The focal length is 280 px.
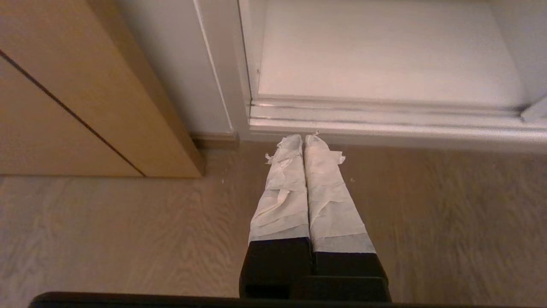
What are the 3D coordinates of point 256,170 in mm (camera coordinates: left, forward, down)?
(48, 764, 31)

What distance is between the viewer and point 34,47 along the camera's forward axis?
34.7cm

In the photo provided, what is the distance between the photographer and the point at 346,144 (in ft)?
2.61

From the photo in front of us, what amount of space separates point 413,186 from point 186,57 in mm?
640

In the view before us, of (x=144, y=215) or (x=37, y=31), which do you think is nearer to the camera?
(x=37, y=31)

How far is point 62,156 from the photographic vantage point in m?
0.63

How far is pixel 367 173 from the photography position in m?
0.76

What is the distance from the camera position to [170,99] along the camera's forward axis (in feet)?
1.99

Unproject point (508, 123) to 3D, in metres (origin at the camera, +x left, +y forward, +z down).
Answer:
(-0.636, 0.744, -0.094)

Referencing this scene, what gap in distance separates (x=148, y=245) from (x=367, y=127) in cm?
63.6

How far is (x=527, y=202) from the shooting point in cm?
72.1

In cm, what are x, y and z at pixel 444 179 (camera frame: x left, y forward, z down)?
(-46.6, 75.2, 5.6)

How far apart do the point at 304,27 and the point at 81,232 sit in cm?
86.3

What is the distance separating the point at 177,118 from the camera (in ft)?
1.80

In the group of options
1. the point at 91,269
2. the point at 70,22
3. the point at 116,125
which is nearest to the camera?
the point at 70,22

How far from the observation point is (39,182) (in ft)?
2.47

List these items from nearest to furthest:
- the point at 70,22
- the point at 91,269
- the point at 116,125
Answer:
the point at 70,22 < the point at 116,125 < the point at 91,269

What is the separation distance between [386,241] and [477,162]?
36.0 centimetres

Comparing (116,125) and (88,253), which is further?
(88,253)

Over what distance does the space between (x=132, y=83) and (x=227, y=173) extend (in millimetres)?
396

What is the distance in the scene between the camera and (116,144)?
572 millimetres

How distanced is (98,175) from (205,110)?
357 mm

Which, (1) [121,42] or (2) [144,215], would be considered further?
(2) [144,215]
